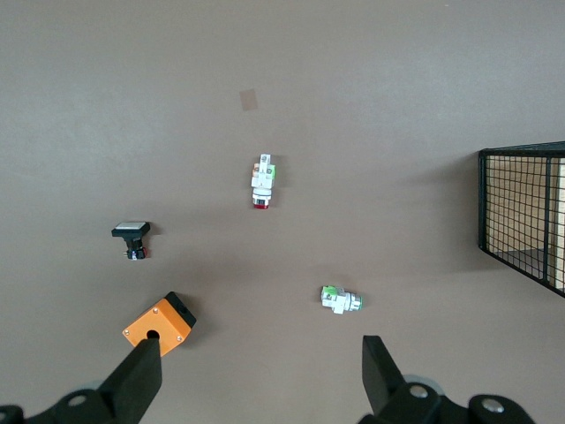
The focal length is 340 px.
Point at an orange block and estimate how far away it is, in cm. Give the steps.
Position in the image: (168, 321)
Edges: (147, 311), (176, 347)
Apparent size = √((176 − 147)² + (347 − 311)²) = 46 px
Physical size ≈ 7.2 cm
Distance from the camera = focal length × physical size ÷ apparent size = 340 × 7.2 ÷ 46 = 53.2 cm
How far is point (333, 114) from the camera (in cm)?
52.1
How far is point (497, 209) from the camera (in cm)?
50.5
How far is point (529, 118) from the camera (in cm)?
50.3
